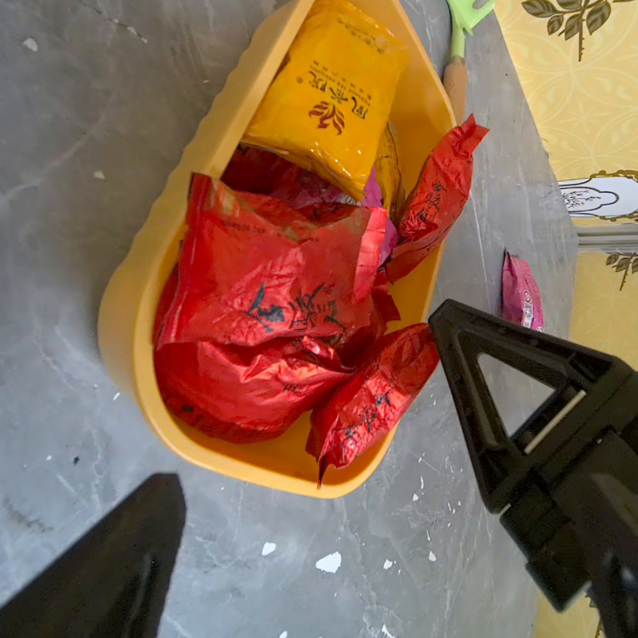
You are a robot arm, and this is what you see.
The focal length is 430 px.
I need the offset from my fingertips to the red tea bag at (442, 192) along my own left/right, up/down and forward/back axes. [inches] Just the number. Count right and up and forward as positive.
=> [1.6, 0.2, 7.0]
